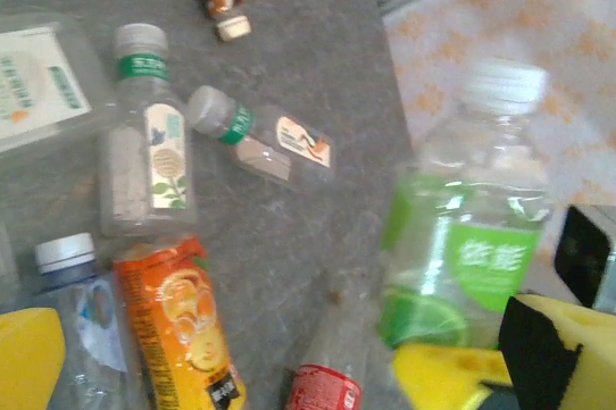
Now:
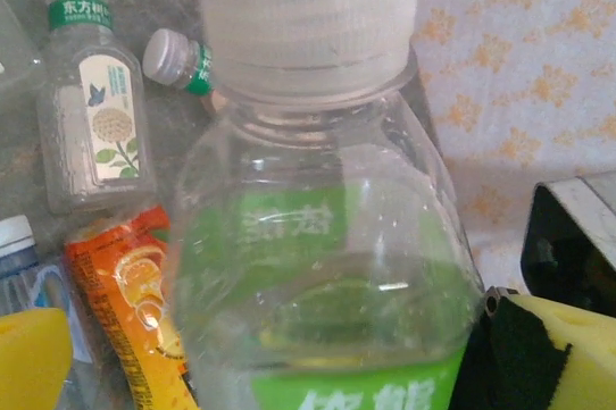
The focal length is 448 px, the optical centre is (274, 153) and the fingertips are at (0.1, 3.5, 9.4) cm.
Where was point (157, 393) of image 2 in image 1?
[184, 402]
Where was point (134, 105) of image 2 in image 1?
[185, 147]
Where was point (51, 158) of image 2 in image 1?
[110, 187]
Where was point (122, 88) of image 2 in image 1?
[177, 132]
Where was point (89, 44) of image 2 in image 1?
[153, 94]
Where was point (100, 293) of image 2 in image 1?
[144, 307]
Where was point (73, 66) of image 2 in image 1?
[139, 111]
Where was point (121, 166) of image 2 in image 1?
[171, 198]
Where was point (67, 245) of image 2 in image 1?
[118, 263]
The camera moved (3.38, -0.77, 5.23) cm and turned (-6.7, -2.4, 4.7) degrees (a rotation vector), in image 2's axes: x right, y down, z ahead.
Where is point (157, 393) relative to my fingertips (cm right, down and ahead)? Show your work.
Match in image 1: (184, 402)
Lens distortion: small
Corrected for the turn = (184, 402) rotated by (6.7, 2.4, -4.7) degrees = (225, 341)
Disparity in x = 225 - 157 = 68 px
Pixels from centre = 225 - 274 = -49 px
Depth = (focal length * move right - pixels from centre * move ahead) / disparity = (448 * 3.38 - (-49) * 5.23) / 68 = (1514.24 - (-256.27)) / 68 = 1770.51 / 68 = 26.0 cm
Right of the camera ≈ -6.8 cm
Down from the camera ≈ 14.1 cm
From the fingertips = (right, down, depth) - fingertips = (-6.8, 14.1, 26.0) - (0.1, 3.5, 9.4) = (-6.9, 10.6, 16.6) cm
Between the fingers? no
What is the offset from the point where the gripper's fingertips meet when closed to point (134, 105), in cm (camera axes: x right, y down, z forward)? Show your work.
Match in image 1: (185, 147)
Lens distortion: small
Corrected for the turn = (185, 147) rotated by (6.7, 2.4, -4.7) degrees = (201, 101)
Disparity in x = 201 - 134 = 67 px
Pixels from centre = 201 - 274 = -73 px
Depth = (focal length * move right - pixels from centre * move ahead) / disparity = (448 * 3.38 - (-73) * 5.23) / 67 = (1514.24 - (-381.79)) / 67 = 1896.03 / 67 = 28.3 cm
Right of the camera = (x - centre x) * depth / focal length = (134 - 274) * 28.3 / 448 = -8.8 cm
Down from the camera = (y - centre y) * depth / focal length = (105 - 153) * 28.3 / 448 = -3.0 cm
From the fingertips = (right, down, depth) - fingertips = (-8.8, -3.0, 28.3) - (0.1, 3.5, 9.4) = (-8.9, -6.5, 18.9) cm
Between the fingers? no
